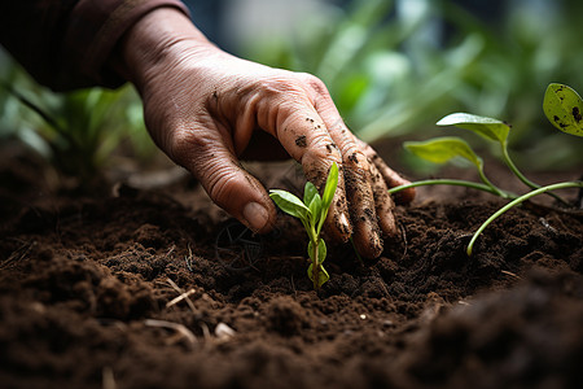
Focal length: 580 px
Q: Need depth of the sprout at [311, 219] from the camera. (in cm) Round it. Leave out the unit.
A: 31
